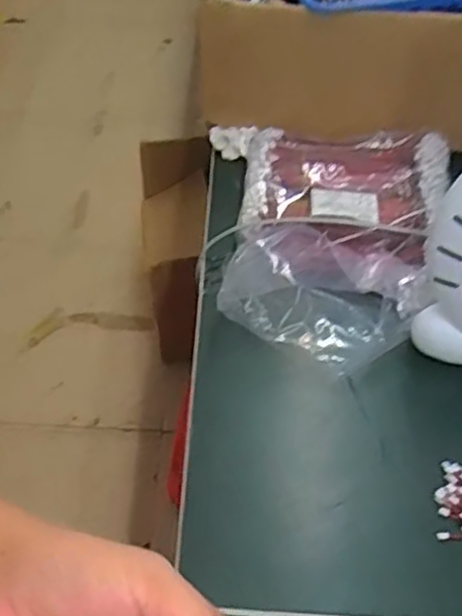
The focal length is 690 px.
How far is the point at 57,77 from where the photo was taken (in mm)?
1856

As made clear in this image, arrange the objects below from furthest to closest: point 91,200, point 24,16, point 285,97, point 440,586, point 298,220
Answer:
point 24,16 → point 91,200 → point 285,97 → point 298,220 → point 440,586

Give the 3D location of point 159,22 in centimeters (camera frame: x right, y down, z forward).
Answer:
(-19.8, -78.2, 190.8)

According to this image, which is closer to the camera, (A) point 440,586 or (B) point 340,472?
(A) point 440,586

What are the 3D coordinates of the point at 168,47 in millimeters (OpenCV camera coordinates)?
(-171, -705, 1883)

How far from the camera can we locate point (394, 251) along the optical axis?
0.674 meters

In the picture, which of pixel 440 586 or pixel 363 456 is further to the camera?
pixel 363 456

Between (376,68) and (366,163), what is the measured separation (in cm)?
9.2

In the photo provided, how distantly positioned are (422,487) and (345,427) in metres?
0.082

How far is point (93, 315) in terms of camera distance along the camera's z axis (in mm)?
1509

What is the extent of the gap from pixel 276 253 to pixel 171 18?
4.820ft

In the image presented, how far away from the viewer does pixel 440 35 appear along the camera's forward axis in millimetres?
675

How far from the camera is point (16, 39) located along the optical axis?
192.3cm

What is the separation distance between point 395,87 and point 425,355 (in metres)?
0.280

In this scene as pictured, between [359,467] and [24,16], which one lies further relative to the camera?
[24,16]

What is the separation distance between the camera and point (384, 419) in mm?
611

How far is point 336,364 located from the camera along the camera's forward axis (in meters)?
0.637

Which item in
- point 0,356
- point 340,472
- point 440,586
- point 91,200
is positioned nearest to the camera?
point 440,586

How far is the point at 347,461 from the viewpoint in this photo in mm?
594

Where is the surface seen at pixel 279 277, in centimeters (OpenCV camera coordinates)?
(4.4, -2.8, 64.1)

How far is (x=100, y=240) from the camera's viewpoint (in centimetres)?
161.0

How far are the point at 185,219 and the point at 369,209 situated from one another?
828 millimetres

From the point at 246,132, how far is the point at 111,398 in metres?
0.794
